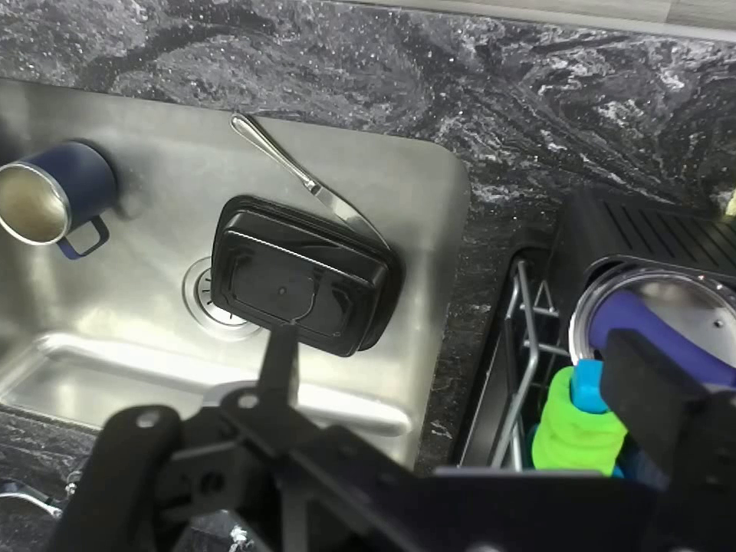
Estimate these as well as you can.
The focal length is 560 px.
Estimate the camera's range to the dish rack at 688,238. (Unit: centimeters)
~31.0 cm.
Can you estimate how far the dish rack at 688,238 is from the spot at pixel 360,234, in centimeters?
~37.2 cm.
The lid at 685,326 or the spot at pixel 66,278: which one is nearer the camera?
The lid at 685,326.
Is the spot at pixel 204,119 in excess of 100 cm from the lens?
No.
What's the range from the camera to the spot at pixel 579,528, in centimeters?
~8.4 cm.
